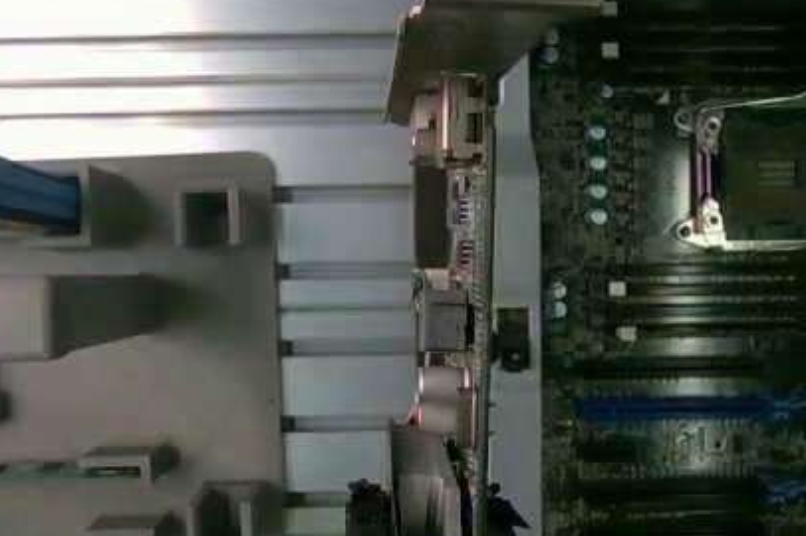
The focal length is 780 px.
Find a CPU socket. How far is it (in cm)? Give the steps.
Position in the image: (775, 183)
Opposite edges: (772, 100), (772, 249)
Span in the image = 249 − 100 = 149 px
Physical span ≈ 7.4 cm
Depth = focal length × physical span ÷ span in the image = 780 × 7.4 ÷ 149 = 38.7 cm
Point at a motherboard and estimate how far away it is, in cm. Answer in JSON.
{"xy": [787, 243], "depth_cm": 38.6}
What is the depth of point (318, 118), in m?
0.406
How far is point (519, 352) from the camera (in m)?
0.238
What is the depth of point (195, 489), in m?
0.404
